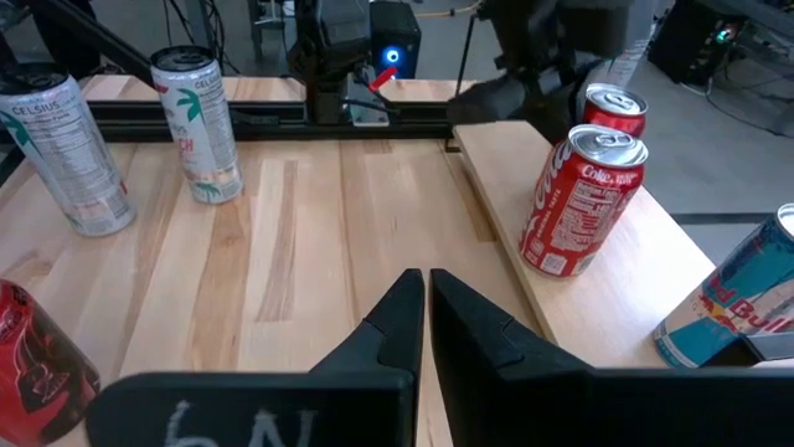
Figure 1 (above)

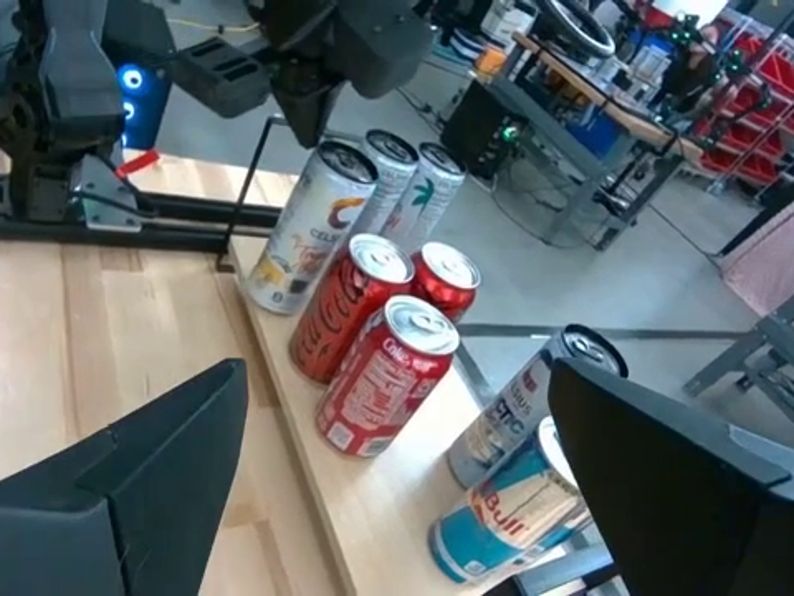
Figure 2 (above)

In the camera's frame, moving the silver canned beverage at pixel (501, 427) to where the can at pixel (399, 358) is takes 8.1 centimeters to the left, 5.9 centimeters up and 5.3 centimeters back.
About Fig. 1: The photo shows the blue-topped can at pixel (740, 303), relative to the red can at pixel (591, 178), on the right.
